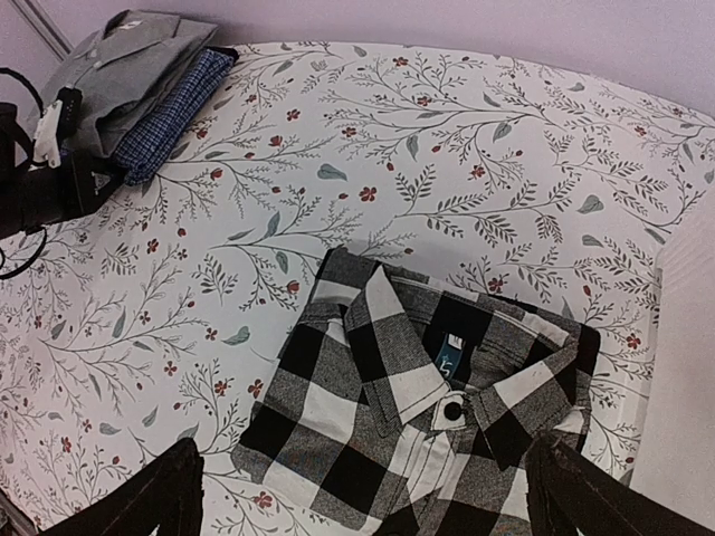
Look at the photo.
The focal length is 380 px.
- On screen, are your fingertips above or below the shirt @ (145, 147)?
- The fingertips appear below the shirt @ (145, 147) in the picture.
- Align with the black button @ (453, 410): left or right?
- Confirmed: right.
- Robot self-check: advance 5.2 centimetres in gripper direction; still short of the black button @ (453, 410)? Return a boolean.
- true
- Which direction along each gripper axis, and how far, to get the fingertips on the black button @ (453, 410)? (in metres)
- It's 0.060 metres right, 0.097 metres down and 0.107 metres forward.
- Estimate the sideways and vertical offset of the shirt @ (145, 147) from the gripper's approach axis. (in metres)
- The sideways and vertical offset from the gripper's axis to the shirt @ (145, 147) is 0.243 metres left and 0.050 metres up.
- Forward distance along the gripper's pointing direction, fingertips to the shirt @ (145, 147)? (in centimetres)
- Still 33.3 centimetres.
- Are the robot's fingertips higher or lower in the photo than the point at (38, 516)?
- In the photo, the robot's fingertips appear higher than the point at (38, 516).
